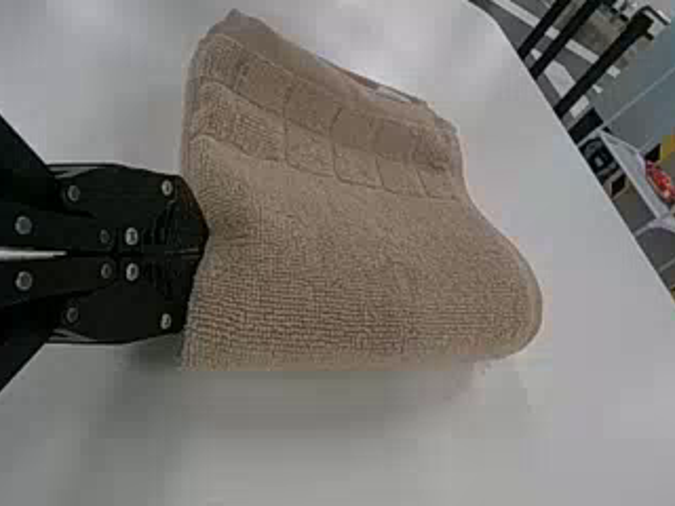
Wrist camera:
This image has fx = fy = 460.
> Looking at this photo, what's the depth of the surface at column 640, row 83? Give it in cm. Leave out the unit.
216.0
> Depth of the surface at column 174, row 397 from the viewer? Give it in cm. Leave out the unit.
18.6
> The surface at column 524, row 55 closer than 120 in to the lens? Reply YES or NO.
YES.
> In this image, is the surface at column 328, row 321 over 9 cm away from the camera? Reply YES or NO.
YES.
